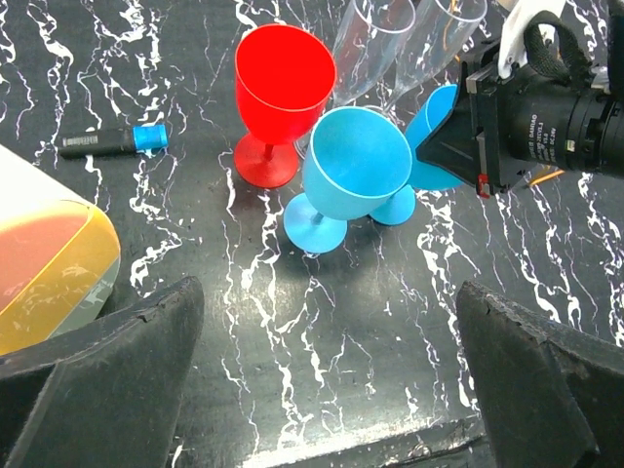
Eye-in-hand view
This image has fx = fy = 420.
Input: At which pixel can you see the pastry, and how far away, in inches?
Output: Pastry not found.
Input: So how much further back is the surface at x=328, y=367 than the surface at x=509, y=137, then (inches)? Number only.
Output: 7
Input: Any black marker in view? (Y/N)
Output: Y.
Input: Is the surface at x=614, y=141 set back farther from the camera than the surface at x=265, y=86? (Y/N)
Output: N.
